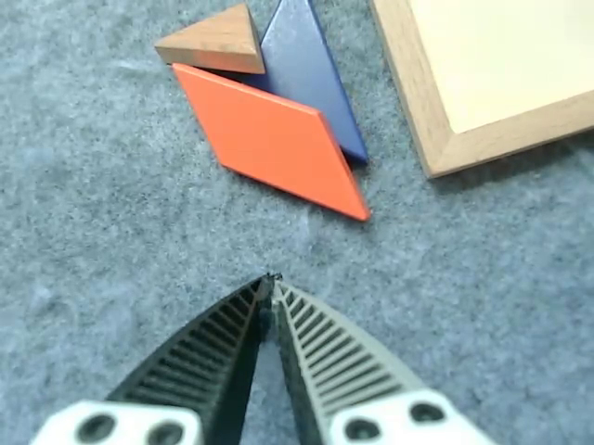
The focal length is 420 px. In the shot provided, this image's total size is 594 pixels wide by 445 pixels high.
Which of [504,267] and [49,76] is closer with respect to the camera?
[504,267]

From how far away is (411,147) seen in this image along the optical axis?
0.419 ft

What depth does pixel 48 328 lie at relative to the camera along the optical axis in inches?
5.61

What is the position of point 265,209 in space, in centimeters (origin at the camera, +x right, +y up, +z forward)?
(-1.0, 0.4, 13.2)

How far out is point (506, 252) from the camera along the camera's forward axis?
0.121 meters

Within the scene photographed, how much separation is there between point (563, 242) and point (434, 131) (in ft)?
0.158

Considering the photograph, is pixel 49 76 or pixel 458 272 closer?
pixel 458 272

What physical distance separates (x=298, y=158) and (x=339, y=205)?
0.69 inches

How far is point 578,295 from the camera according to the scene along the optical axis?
118 millimetres

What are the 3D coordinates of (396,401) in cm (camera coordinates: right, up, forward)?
(1.8, -3.2, 7.6)

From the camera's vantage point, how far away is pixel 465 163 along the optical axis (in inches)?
4.64

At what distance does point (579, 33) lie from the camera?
0.393ft

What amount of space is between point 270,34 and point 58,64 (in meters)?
0.078

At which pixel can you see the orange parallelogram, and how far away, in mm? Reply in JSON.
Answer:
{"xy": [274, 139], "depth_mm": 119}

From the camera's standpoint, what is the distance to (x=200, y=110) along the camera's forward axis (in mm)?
125

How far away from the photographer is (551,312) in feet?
0.388

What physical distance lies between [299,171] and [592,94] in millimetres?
85
